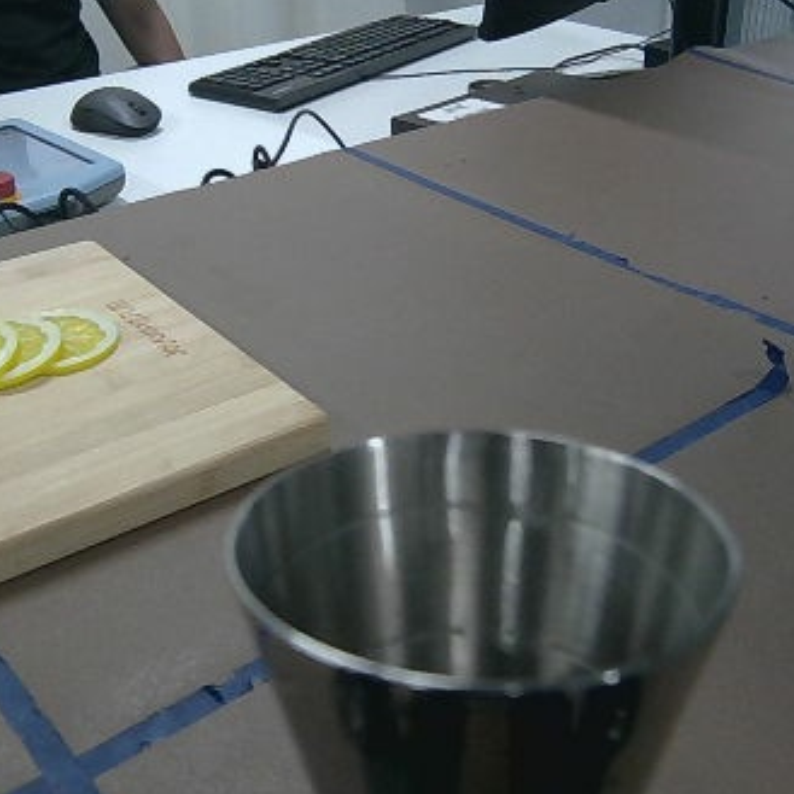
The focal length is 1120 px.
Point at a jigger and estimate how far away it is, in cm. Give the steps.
Position in the image: (505, 722)
Edges: (264, 655), (703, 655)
Size in pixels = 703 - 264 = 439 px
Actual size ≈ 6.9 cm
Distance = focal length × actual size / size in pixels = 1120 × 6.9 / 439 = 17.6 cm
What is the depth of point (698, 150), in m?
0.81
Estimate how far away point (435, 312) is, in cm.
58.1
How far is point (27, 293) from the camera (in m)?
0.57
